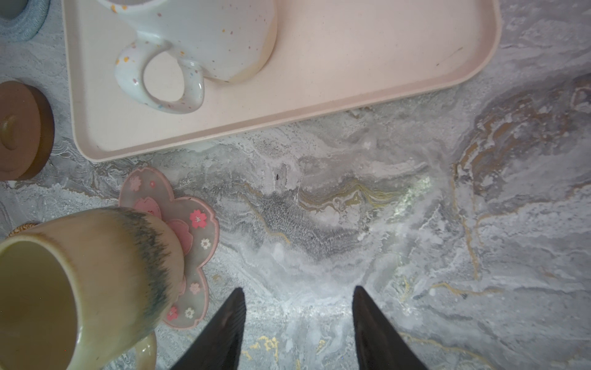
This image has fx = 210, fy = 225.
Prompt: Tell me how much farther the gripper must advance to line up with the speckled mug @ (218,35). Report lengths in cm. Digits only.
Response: 8.4

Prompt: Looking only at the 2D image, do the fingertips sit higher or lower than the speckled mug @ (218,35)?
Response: lower

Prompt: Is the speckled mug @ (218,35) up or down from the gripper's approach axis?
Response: up

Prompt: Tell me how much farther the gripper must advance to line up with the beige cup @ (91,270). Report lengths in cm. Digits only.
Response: 2.4

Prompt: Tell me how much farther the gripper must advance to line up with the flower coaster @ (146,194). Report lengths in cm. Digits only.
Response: 12.2

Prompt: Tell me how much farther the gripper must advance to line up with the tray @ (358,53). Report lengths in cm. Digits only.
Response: 13.1

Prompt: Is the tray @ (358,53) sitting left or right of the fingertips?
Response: right

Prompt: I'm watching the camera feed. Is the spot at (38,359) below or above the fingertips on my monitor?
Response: below

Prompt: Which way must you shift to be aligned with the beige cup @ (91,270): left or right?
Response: left

